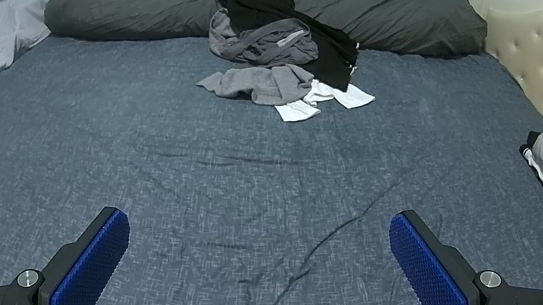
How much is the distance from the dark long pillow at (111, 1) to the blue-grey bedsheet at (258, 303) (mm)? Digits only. 1083
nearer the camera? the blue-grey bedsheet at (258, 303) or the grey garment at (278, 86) blue-grey bedsheet
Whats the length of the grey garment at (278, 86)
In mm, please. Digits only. 290
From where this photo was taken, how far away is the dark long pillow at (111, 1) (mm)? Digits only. 1041
